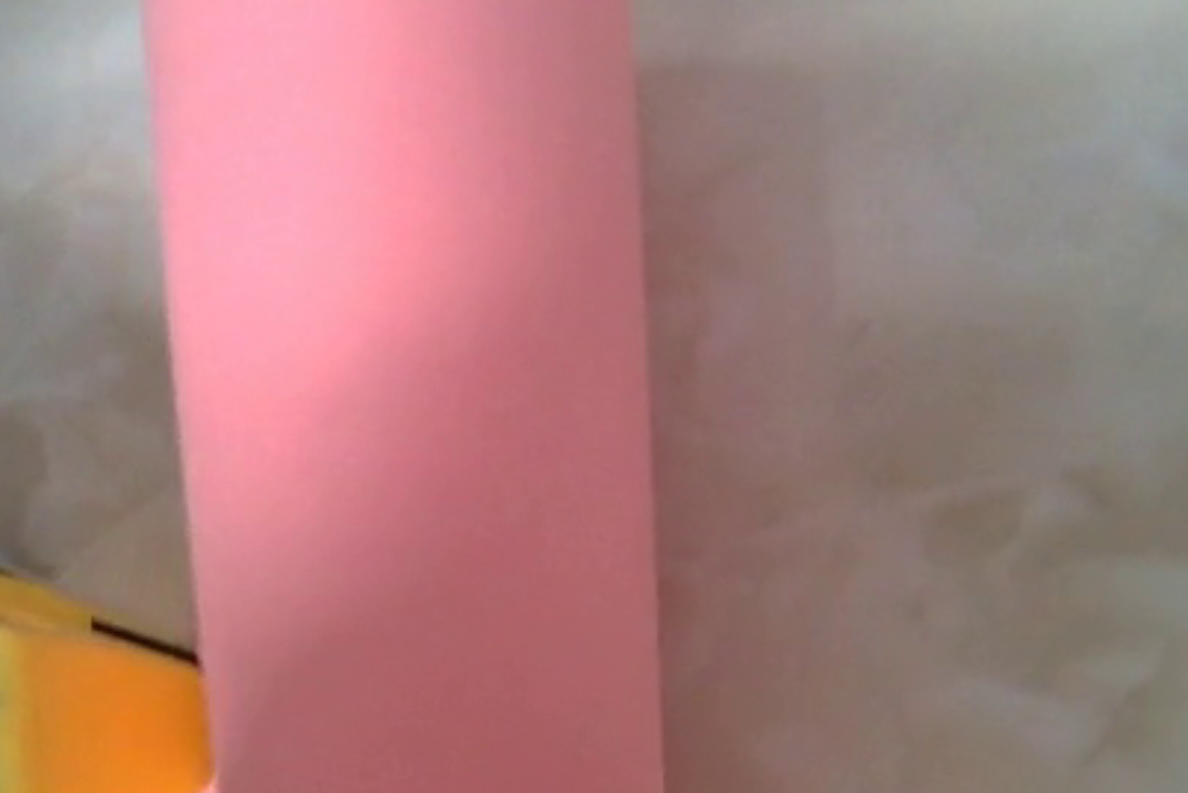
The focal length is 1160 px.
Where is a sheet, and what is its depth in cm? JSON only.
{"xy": [405, 361], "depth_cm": 8.4}
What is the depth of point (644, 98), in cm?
13.9
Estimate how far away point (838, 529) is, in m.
0.125
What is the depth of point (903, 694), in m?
0.121
